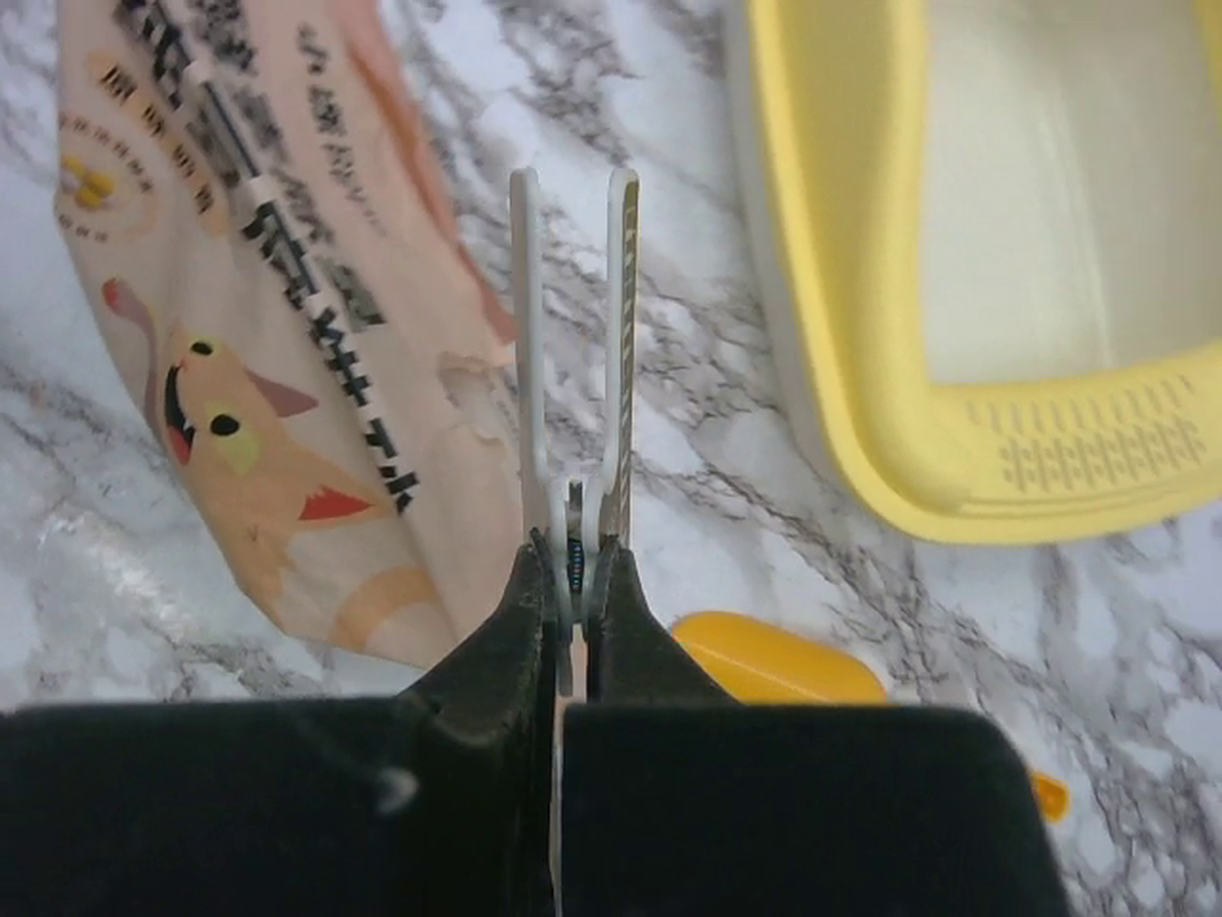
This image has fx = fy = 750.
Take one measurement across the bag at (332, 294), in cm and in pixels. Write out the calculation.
Actual size ≈ 12.8 cm
Opposite edges: (126, 383), (456, 241)
Size in pixels = √((456 − 126)² + (383 − 241)²) = 359 px
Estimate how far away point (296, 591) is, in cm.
24.2
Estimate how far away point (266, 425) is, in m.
0.228
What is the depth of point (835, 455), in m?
0.323
